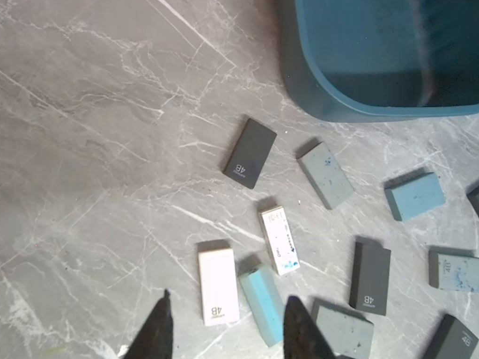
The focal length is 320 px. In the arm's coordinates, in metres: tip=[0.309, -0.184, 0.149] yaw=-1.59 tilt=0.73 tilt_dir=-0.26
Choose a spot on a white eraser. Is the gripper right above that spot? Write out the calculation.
White eraser: pixel (217, 261)
Where the gripper would land: (192, 259)
Error right in the picture ≈ 0.016 m
Error up in the picture ≈ -0.001 m
Picture right, in the arm's axes = (cos(yaw), sin(yaw)) = (cos(-1.59), sin(-1.59)) = (-0.019, -1.000)
Picture up, in the arm's axes = (-sin(yaw), cos(yaw)) = (1.000, -0.019)
Move = error right × picture right + error up × picture up = 0.016 × (-0.019, -1.000) + (-0.001) × (1.000, -0.019) = (-0.001, -0.016) m
Target = tip + move = (0.309, -0.184) + (-0.001, -0.016) = (0.308, -0.200) m
Length of the move = √((-0.001)² + (-0.016)²) = 0.016 m
Lined up (within 0.02 m)? 0.016 < 0.02, so yes
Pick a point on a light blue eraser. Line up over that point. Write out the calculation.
Light blue eraser: pixel (416, 196)
Where the gripper would land: (192, 259)
Error right in the picture ≈ 0.177 m
Error up in the picture ≈ 0.040 m
Picture right, in the arm's axes = (cos(yaw), sin(yaw)) = (cos(-1.59), sin(-1.59)) = (-0.019, -1.000)
Picture up, in the arm's axes = (-sin(yaw), cos(yaw)) = (1.000, -0.019)
Move = error right × picture right + error up × picture up = 0.177 × (-0.019, -1.000) + 0.040 × (1.000, -0.019) = (0.037, -0.178) m
Target = tip + move = (0.309, -0.184) + (0.037, -0.178) = (0.346, -0.362) m
Length of the move = √(0.037² + (-0.178)²) = 0.182 m
Lined up before moving (within 0.02 m)? 0.182 ≥ 0.02, so no
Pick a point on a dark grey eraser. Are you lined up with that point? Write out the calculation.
Dark grey eraser: pixel (370, 255)
Where the gripper would land: (192, 259)
Error right in the picture ≈ 0.132 m
Error up in the picture ≈ 0.000 m
Picture right, in the arm's axes = (cos(yaw), sin(yaw)) = (cos(-1.59), sin(-1.59)) = (-0.019, -1.000)
Picture up, in the arm's axes = (-sin(yaw), cos(yaw)) = (1.000, -0.019)
Move = error right × picture right + error up × picture up = 0.132 × (-0.019, -1.000) + 0.000 × (1.000, -0.019) = (-0.003, -0.132) m
Target = tip + move = (0.309, -0.184) + (-0.003, -0.132) = (0.306, -0.316) m
Length of the move = √((-0.003)² + (-0.132)²) = 0.132 m
Lined up (within 0.02 m)? 0.132 ≥ 0.02, so no
